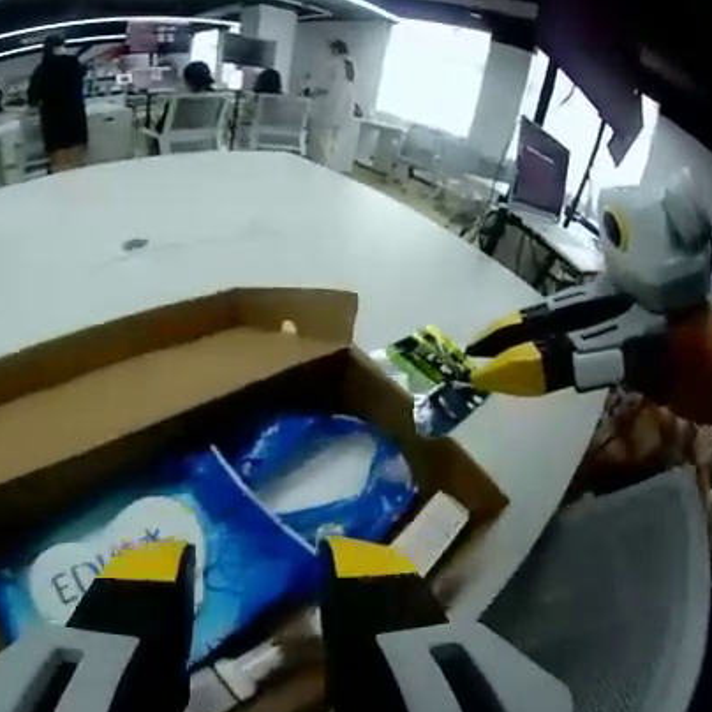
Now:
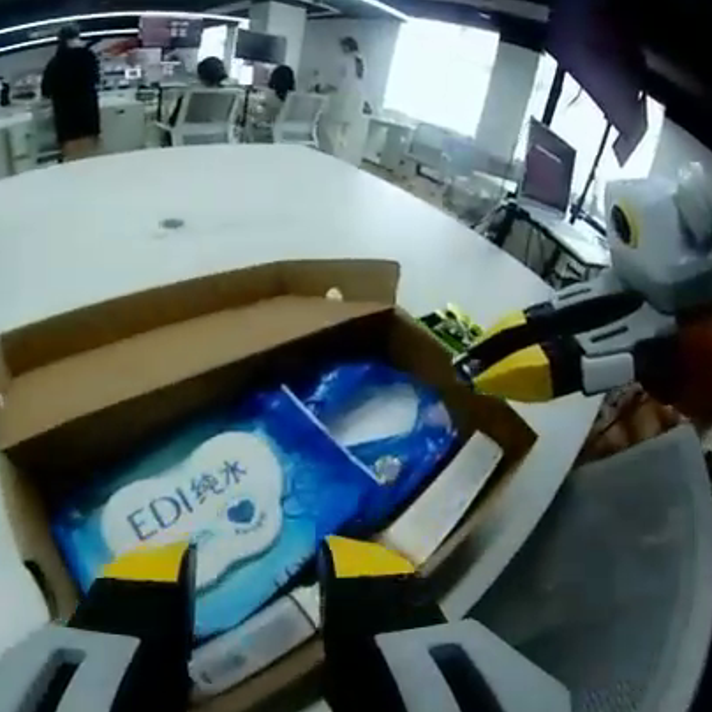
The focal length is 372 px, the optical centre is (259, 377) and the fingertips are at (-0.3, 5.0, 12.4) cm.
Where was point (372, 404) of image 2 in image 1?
[322, 458]
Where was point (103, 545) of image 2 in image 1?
[32, 604]
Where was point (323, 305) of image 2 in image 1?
[276, 342]
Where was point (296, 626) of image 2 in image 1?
[220, 697]
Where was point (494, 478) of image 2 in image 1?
[459, 542]
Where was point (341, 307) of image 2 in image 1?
[292, 346]
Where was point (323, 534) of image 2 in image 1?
[247, 610]
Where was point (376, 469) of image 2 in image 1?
[314, 539]
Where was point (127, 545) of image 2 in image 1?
[52, 607]
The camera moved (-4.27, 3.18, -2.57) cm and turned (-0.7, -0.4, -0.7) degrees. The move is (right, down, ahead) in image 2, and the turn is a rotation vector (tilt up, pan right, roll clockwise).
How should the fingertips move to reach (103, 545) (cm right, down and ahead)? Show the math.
In image 1: (32, 604)
Lens distortion: too large to triangulate
Depth by eye ≈ 18.1 cm
Right of the camera ≈ -8.8 cm
Down from the camera ≈ 9.5 cm
From the fingertips = (right, down, depth) - fingertips = (-8.8, 9.5, 18.1) - (-0.3, 5.0, 12.4) = (-8.5, 4.5, 5.7) cm
Would the fingertips close on that exact spot? no
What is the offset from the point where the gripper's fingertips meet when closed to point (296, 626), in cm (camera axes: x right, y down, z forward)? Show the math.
In image 1: (220, 697)
Lens distortion: too large to triangulate
Depth by eye ≈ 16.7 cm
Right of the camera ≈ 2.0 cm
Down from the camera ≈ 13.4 cm
From the fingertips = (right, down, depth) - fingertips = (2.0, 13.4, 16.7) - (-0.3, 5.0, 12.4) = (2.3, 8.4, 4.3) cm
Would the fingertips close on that exact spot? no
